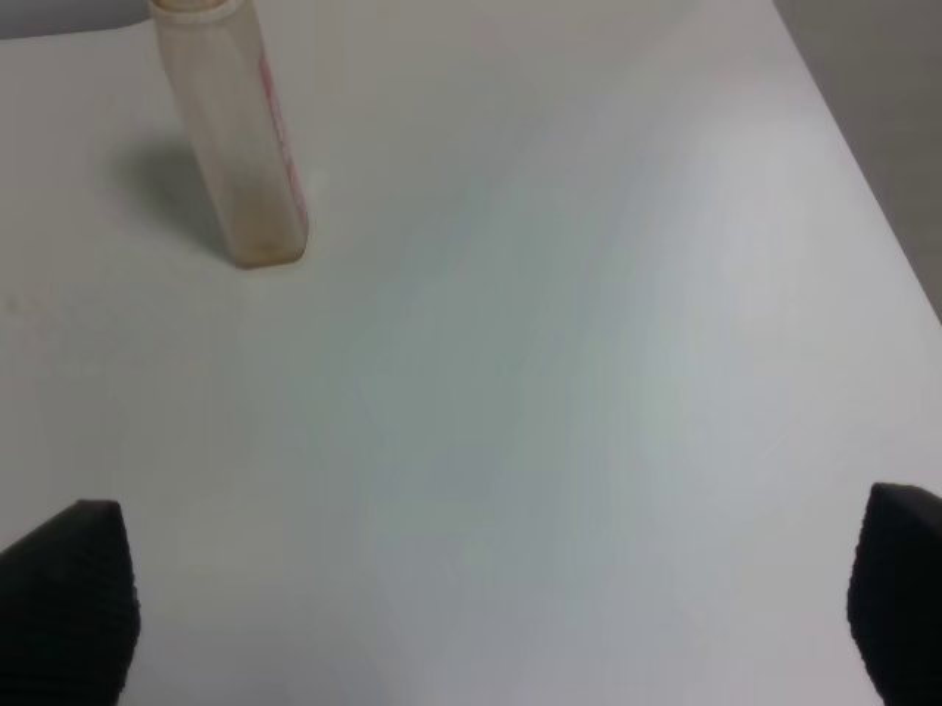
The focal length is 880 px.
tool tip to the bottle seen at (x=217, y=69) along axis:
29 cm
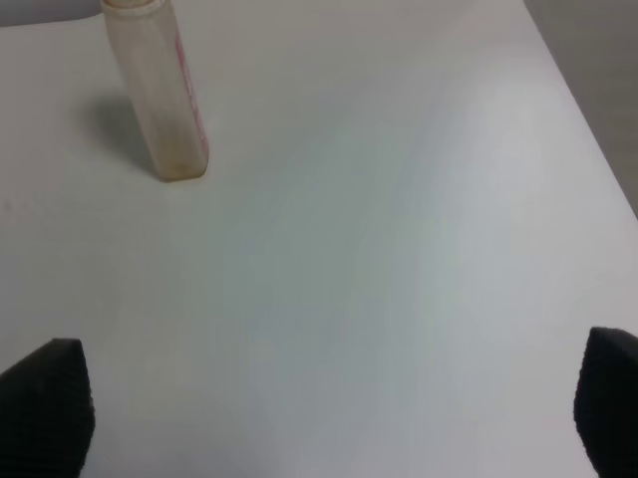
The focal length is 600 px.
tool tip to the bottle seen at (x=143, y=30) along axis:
28 cm
